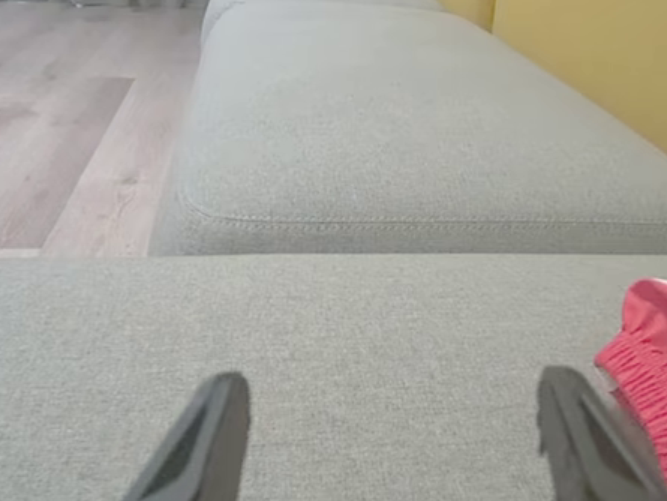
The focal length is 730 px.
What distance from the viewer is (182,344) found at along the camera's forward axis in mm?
368

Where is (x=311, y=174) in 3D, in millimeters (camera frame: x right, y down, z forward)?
(-19, -67, 674)

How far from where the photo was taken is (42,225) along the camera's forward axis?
1404mm

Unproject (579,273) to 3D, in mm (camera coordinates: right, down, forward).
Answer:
(158, 15, 461)

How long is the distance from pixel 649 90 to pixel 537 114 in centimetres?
22.3

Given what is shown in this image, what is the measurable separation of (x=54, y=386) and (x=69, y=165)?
1.447 metres

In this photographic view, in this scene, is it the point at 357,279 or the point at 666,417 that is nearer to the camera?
the point at 666,417

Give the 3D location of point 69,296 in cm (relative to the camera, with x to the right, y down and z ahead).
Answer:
(-14.7, 2.6, 42.2)

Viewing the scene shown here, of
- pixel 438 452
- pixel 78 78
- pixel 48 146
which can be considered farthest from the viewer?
pixel 78 78

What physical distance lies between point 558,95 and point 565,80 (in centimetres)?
28.2

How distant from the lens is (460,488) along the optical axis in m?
0.274

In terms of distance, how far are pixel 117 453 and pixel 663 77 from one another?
864mm

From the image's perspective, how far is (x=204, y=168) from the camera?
0.707 m

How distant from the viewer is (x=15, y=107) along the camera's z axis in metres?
2.088

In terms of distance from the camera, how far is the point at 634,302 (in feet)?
0.994

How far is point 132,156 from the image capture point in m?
1.767

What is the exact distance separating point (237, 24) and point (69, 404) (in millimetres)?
1124

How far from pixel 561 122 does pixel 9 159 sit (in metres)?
1.305

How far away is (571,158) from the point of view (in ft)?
2.382

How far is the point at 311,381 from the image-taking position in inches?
13.26

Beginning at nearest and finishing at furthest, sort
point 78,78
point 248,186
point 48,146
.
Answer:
point 248,186 < point 48,146 < point 78,78

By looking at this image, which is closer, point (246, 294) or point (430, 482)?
point (430, 482)

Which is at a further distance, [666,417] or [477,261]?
[477,261]
